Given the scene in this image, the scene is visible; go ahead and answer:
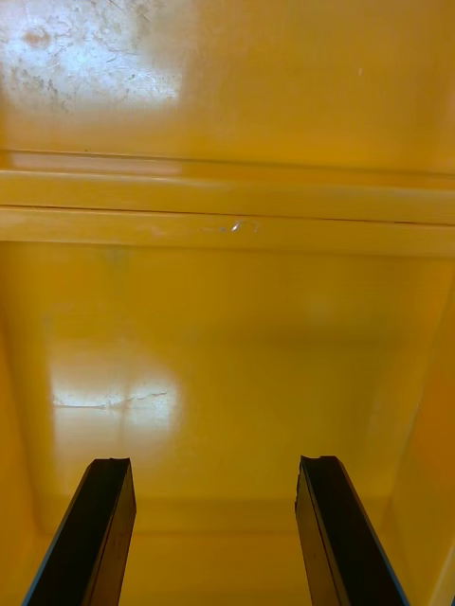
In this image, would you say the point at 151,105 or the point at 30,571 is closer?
the point at 151,105

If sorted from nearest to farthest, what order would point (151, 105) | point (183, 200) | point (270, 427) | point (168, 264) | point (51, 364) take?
point (183, 200) → point (151, 105) → point (168, 264) → point (51, 364) → point (270, 427)

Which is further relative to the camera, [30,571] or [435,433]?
[30,571]

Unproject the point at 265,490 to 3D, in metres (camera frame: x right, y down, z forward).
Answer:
(0.039, 0.164, 0.308)

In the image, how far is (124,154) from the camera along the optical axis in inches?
8.28

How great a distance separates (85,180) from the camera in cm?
15.3

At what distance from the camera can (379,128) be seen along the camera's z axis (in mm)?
210

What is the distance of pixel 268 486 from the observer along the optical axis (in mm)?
306

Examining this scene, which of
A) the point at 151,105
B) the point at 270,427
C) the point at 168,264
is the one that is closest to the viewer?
the point at 151,105

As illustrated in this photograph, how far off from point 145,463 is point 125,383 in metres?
0.076

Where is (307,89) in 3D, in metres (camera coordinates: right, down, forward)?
(0.049, -0.112, 0.202)

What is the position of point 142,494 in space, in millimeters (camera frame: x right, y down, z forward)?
(-62, 166, 305)

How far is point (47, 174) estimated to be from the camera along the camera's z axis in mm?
151

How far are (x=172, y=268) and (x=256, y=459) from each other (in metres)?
0.170

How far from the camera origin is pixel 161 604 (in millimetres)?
286

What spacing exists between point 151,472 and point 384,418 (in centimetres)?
18.8

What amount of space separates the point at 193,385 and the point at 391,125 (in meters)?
0.208

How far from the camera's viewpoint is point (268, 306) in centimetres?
24.7

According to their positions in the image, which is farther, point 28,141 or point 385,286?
point 385,286

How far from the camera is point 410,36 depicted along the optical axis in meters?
0.195

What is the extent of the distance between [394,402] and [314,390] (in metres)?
0.065

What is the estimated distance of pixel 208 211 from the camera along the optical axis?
160mm

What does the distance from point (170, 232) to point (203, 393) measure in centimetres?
14.7
